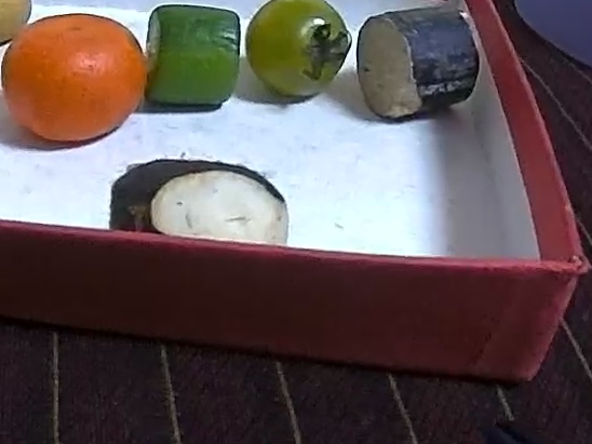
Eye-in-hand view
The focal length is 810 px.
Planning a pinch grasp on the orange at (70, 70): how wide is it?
0.043 m
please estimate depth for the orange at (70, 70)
0.222 m
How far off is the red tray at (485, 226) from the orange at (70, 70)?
0.123 m
